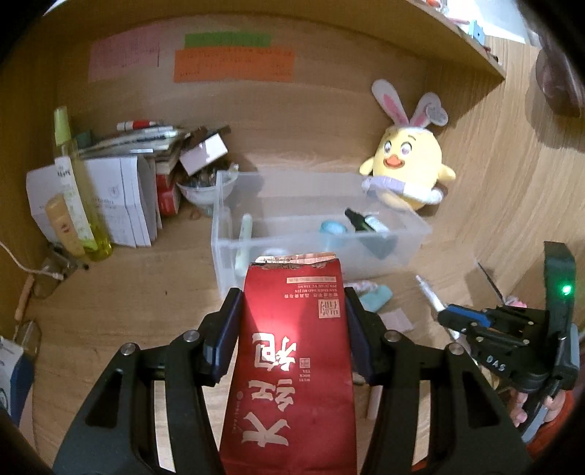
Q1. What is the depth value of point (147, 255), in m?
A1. 0.260 m.

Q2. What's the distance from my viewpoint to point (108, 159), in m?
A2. 0.188 m or so.

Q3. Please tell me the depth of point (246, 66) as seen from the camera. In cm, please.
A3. The depth is 29.5 cm.

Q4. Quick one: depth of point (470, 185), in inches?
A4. About 13.1 in from the camera.

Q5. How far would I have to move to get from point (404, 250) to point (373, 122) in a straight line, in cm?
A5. It's about 31.6 cm.

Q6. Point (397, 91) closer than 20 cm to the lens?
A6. No.

